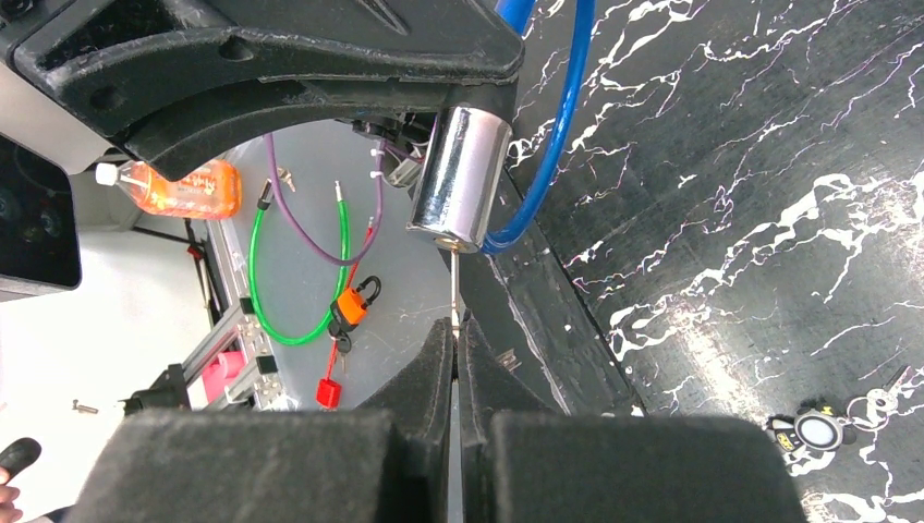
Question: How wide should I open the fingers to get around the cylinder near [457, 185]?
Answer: roughly 2.3 cm

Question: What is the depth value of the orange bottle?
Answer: roughly 78.1 cm

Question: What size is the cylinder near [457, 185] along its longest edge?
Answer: roughly 4.2 cm

